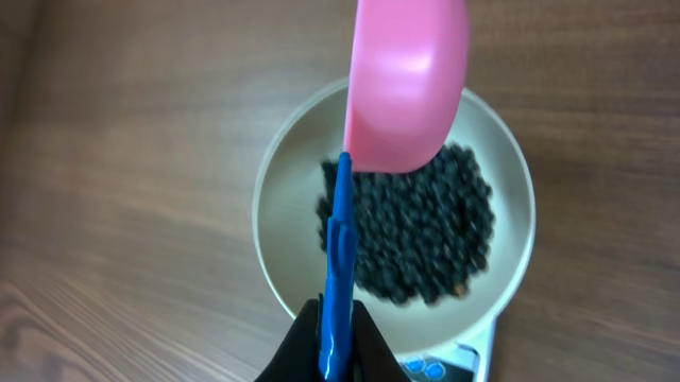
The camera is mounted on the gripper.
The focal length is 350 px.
Figure out the depth difference between the point at (192, 180) and the closer point at (506, 28)
Reply in plain English.
About 130 millimetres.

In this image, which is closer: the point at (97, 202) or the point at (460, 127)? Reply in plain English.
Going with the point at (460, 127).

Would you say the point at (651, 65) sits under 500 millimetres away from the camera? Write 1 for yes and 0 for no.
1

What is the depth value of the point at (464, 167)? Reply in plain English.
Roughly 232 millimetres from the viewpoint.

Work out how far the point at (525, 128) is from the camera's viewpoint. Reply in plain English.
It's roughly 265 millimetres from the lens.

